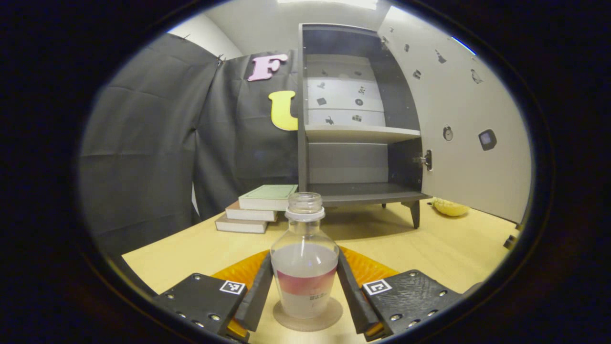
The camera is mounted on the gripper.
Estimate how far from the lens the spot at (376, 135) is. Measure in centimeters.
42.6
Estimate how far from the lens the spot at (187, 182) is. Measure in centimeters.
83.6
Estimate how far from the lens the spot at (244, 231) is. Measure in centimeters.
44.8
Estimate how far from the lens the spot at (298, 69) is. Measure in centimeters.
35.1
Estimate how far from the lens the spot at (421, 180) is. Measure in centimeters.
37.2
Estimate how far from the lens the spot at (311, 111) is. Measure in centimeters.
67.1
